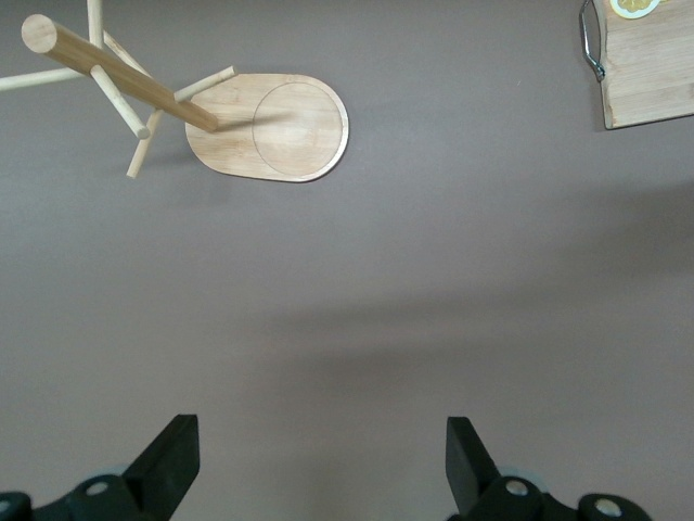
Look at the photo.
the spot at pixel 317,159 z distance from camera = 549 mm
measured depth of the spot at pixel 97,306 = 607 mm
measured depth of the spot at pixel 399,450 = 605 mm
the spot at pixel 560,281 distance from the spot at pixel 399,450 = 326 mm
depth at the spot at pixel 136,202 = 583 mm
